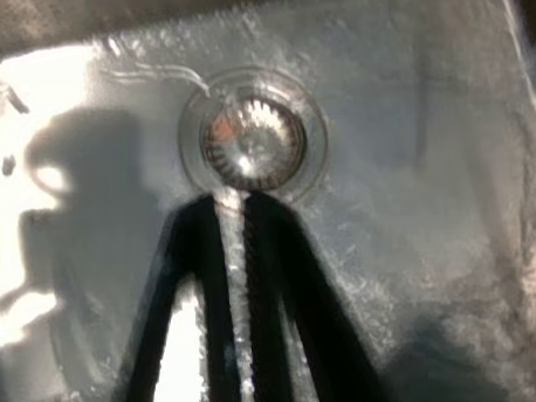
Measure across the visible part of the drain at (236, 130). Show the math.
Physical span ≈ 11.9 cm
Edges: (181, 124), (324, 140)
Apparent span = √((324 - 181)² + (140 - 124)²) = 144 px
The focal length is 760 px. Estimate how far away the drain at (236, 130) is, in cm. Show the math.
Depth = focal length × physical span / apparent span = 760 × 11.9 / 144 = 62.8 cm
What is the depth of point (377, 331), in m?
0.60
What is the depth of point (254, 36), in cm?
63.2
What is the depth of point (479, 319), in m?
0.61
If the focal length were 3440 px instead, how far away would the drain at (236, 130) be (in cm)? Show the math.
Depth = focal length × physical span / apparent span = 3440 × 11.9 / 144 = 284.3 cm
